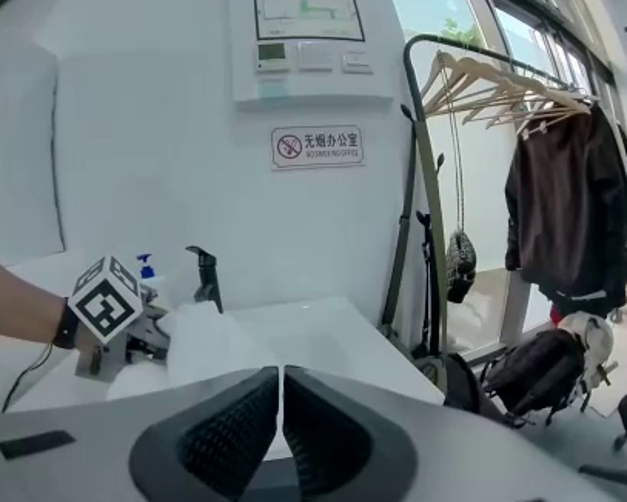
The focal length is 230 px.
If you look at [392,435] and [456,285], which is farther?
[456,285]

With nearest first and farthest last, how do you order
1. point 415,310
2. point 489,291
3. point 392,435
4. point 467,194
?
point 392,435
point 415,310
point 467,194
point 489,291

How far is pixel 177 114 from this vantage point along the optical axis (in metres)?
0.50

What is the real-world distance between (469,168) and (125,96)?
1286 mm

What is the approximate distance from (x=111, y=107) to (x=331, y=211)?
709 mm

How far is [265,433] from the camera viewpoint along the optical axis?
90 millimetres

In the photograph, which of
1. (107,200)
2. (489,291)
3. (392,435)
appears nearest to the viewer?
(392,435)

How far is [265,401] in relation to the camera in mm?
91

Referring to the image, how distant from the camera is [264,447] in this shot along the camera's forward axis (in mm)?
89

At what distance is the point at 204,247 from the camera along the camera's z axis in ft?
1.88

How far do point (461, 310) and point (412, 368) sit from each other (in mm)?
1295

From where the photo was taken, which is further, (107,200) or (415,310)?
(415,310)

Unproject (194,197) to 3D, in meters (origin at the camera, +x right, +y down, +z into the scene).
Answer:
(-0.308, -0.140, 0.549)

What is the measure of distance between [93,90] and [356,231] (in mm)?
902

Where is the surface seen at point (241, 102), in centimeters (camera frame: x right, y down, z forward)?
(-17.2, -37.2, 49.9)

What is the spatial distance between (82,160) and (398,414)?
0.86 meters

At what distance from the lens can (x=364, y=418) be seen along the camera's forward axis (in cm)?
6.5

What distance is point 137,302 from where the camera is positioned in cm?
21.6

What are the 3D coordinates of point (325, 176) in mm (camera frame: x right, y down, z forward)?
(35, -199, 605)

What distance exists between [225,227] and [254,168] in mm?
172

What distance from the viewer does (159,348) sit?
240mm

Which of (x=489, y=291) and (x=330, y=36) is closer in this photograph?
(x=330, y=36)

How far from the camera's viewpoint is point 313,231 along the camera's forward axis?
2.040 ft
